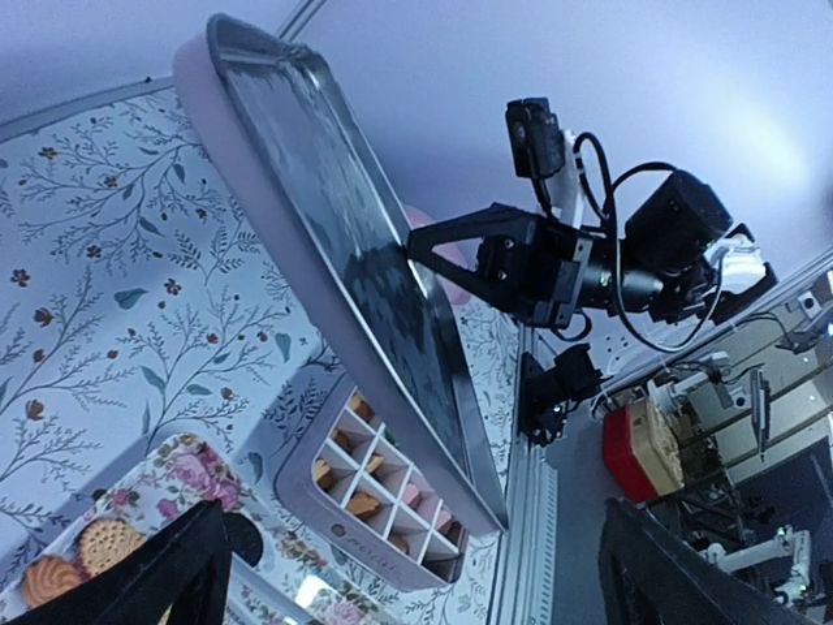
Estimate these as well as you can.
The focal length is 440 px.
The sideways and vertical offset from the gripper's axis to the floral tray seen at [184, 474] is 17.1 centimetres left and 14.8 centimetres down.
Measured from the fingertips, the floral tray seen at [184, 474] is 26.6 centimetres away.
